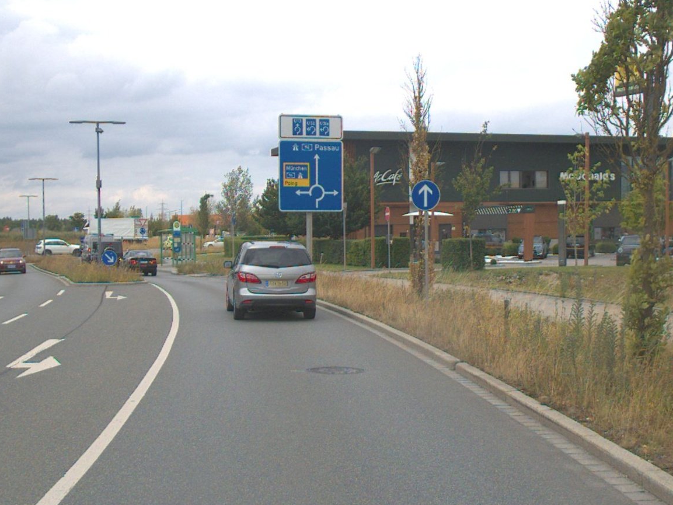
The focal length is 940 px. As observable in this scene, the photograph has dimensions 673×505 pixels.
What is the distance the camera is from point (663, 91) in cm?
973

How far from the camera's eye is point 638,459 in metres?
6.44

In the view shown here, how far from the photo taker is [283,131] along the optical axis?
1408 inches

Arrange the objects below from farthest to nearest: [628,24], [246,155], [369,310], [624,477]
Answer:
1. [246,155]
2. [369,310]
3. [628,24]
4. [624,477]

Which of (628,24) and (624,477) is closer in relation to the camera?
(624,477)

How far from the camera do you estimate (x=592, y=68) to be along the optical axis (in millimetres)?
9514

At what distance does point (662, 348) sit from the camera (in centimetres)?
947

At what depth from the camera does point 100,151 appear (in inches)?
1732

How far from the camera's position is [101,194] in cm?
4406

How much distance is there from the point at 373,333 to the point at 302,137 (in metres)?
19.8

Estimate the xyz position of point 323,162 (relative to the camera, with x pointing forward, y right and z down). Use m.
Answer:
(36.15, -0.49, -3.32)

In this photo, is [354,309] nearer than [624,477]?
No

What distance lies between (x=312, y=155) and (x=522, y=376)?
26.8m

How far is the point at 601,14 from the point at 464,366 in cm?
413

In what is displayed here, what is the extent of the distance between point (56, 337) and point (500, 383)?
9.19 meters

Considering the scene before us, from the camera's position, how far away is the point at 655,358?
960 cm

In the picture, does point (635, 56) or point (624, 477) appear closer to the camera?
point (624, 477)

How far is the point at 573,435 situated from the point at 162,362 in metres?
6.59

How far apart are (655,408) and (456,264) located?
33585mm

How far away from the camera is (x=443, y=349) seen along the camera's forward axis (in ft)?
44.3

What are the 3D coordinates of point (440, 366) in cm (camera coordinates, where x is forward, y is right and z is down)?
(1217, 134, 140)

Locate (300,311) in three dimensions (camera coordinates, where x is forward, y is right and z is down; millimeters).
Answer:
(19703, -741, 1177)

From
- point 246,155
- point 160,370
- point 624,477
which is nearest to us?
point 624,477
